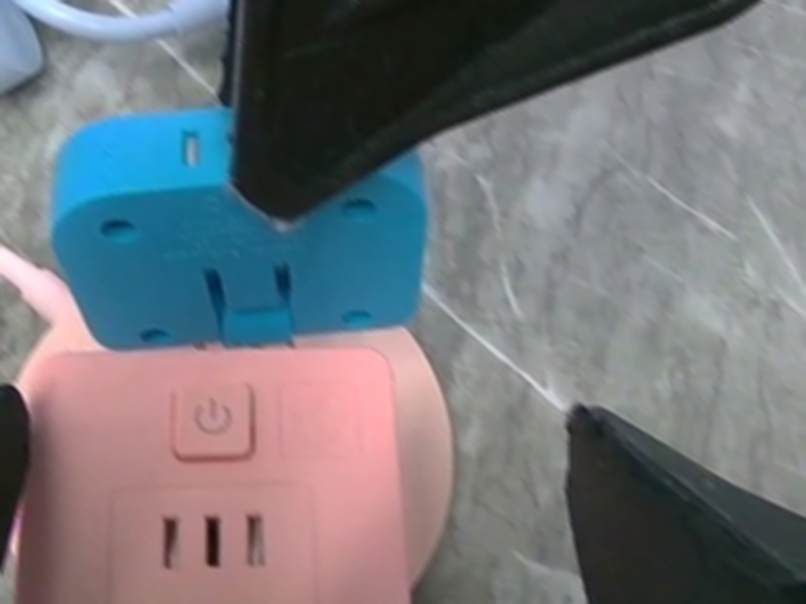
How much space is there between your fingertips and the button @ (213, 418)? The distance from the fingertips to the button @ (213, 418) is 0.5 inches.
